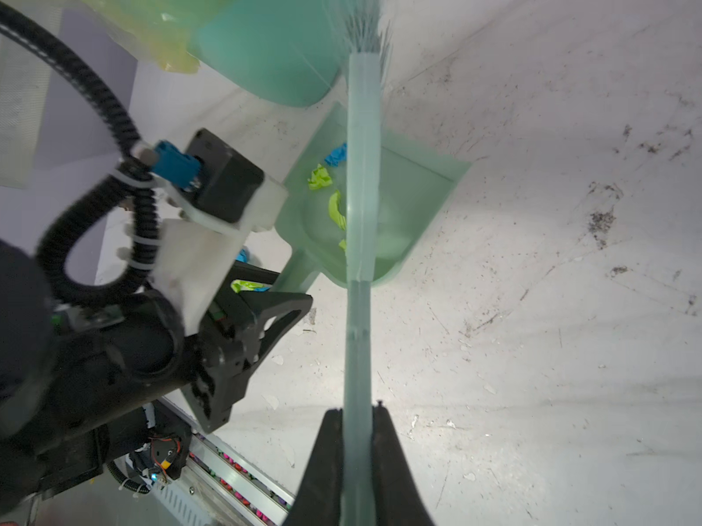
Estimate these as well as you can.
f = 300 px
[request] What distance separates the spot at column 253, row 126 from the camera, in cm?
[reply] 41.0cm
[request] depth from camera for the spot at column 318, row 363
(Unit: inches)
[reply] 13.2in
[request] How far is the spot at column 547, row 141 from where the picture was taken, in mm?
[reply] 247mm
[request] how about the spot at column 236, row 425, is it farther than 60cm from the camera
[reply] no
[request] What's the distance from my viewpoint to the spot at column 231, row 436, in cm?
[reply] 38.9cm
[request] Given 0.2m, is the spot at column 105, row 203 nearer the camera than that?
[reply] yes
